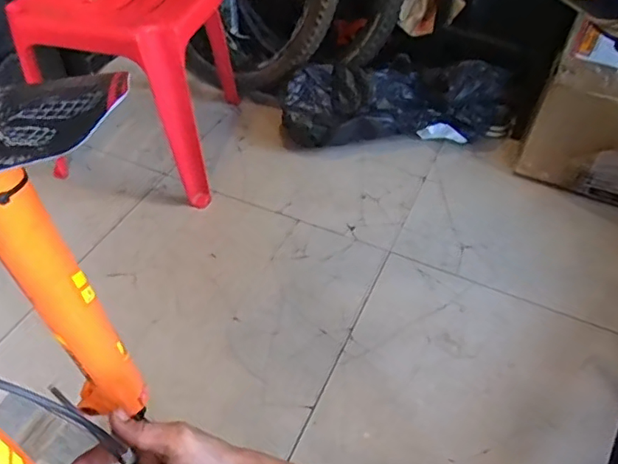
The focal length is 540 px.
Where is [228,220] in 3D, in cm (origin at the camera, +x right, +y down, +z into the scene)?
(-19.0, -2.7, 127.3)

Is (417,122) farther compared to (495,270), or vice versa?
(417,122)

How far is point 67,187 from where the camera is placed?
132.4cm

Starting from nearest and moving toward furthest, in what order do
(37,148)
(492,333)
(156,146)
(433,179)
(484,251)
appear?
(37,148) → (492,333) → (484,251) → (433,179) → (156,146)

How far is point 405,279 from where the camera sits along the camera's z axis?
1.16 metres

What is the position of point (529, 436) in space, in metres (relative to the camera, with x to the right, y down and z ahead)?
(0.369, 0.340, 0.927)

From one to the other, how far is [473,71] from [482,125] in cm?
18.7

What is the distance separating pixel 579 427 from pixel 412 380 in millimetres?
283

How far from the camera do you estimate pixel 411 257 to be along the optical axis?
3.919ft

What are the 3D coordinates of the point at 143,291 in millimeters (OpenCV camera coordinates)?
(-335, 119, 1098)

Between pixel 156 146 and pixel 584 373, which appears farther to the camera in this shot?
pixel 156 146

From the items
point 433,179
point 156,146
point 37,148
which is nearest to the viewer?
point 37,148

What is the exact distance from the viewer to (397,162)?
1408 millimetres

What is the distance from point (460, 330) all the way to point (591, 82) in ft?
1.94

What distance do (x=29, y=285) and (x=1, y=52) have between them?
1174 mm

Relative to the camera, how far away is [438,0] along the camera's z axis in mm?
1391

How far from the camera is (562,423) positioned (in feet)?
3.11

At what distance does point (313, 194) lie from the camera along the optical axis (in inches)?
51.30

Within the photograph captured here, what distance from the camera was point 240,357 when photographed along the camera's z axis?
101.6 cm

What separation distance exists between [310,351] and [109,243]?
0.52 metres

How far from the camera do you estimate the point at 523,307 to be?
1101 millimetres

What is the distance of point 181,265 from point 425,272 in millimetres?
528

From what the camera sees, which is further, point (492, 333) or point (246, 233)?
point (246, 233)
